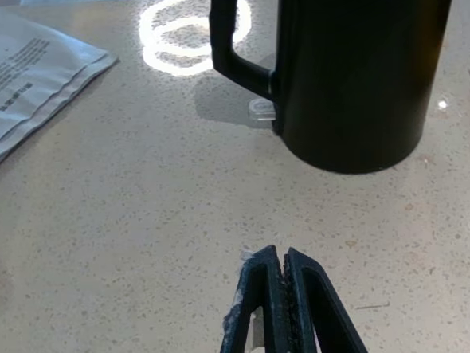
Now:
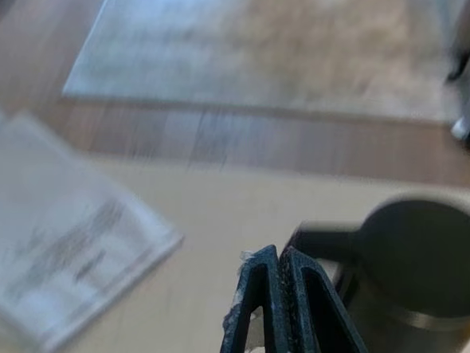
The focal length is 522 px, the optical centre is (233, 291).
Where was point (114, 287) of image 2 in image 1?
[46, 110]
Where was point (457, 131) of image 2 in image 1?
hidden
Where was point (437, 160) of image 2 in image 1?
hidden
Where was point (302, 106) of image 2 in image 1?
hidden
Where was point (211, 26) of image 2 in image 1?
out of view
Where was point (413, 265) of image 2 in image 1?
out of view
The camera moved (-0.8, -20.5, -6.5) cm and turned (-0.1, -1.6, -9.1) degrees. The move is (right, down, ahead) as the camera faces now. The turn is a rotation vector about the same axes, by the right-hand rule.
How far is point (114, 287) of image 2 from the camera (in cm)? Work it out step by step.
Same point in image 1: (46, 110)
Lens distortion: small
Without the rotation = (46, 110) rotated by (0.1, 1.6, 9.1) degrees = (93, 85)
Disparity in y = 85 − 287 = -202 px
Pixels from centre = 85 − 291 = -206 px
Depth = (focal length × move down − pixels from centre × move ahead) ÷ disparity = (522 × (-20.5) − (-206) × (-6.5)) ÷ (-202) = (-10701 − 1339) ÷ (-202) = -12040 ÷ (-202) = 59.6 cm
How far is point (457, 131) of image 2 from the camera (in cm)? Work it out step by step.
Same point in image 1: hidden, so can't triangulate
Depth by eye ≈ 192.5 cm
